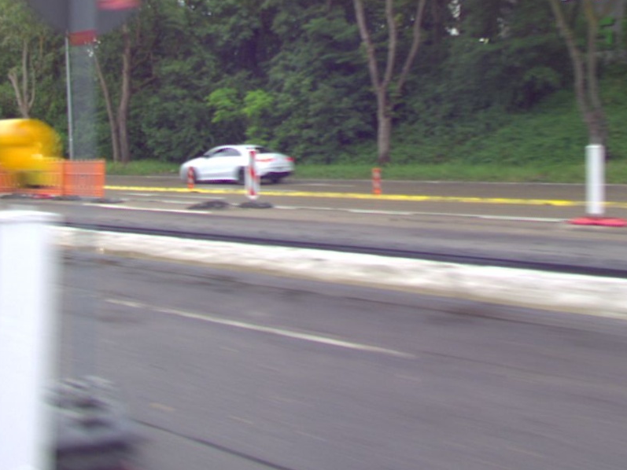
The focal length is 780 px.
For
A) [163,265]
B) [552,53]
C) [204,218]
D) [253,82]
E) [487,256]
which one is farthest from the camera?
[253,82]

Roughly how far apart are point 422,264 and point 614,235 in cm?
349

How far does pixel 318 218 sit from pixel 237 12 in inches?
867

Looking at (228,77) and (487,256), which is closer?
(487,256)

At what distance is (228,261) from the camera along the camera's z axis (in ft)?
35.1

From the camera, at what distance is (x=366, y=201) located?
19964 mm

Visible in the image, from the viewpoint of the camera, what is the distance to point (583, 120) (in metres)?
25.2

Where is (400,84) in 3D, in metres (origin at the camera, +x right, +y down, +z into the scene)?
(3.45, -5.85, 31.11)

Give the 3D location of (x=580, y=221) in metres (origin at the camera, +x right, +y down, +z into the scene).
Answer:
(4.59, -0.25, 13.74)

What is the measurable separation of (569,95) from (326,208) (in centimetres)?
1310

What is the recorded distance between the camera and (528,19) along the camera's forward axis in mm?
25308

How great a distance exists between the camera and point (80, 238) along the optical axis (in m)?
13.9

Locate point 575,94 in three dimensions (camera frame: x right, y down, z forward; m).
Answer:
(8.92, -4.66, 26.79)

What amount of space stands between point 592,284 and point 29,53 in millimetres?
42540

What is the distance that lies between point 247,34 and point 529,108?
13.5 m

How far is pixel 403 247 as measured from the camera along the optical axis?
35.0 feet

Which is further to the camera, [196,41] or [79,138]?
[79,138]

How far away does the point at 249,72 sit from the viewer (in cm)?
3837

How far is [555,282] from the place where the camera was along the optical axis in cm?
845

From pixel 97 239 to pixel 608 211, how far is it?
31.8ft

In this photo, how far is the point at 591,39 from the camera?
2683 cm

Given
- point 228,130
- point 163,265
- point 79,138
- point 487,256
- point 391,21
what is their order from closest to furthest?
point 487,256
point 163,265
point 391,21
point 228,130
point 79,138

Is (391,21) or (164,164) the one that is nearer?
(391,21)
